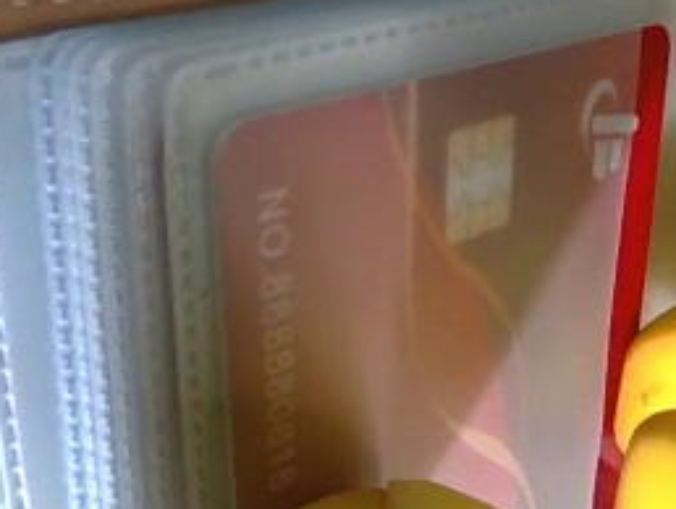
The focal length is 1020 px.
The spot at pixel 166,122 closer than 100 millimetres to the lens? Yes.
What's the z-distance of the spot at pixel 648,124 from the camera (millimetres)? 106
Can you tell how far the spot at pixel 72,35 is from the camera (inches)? 2.8
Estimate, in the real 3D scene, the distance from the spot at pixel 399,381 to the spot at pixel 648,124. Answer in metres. 0.039
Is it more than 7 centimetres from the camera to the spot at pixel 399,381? Yes.
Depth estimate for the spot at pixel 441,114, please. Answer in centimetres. 8.5
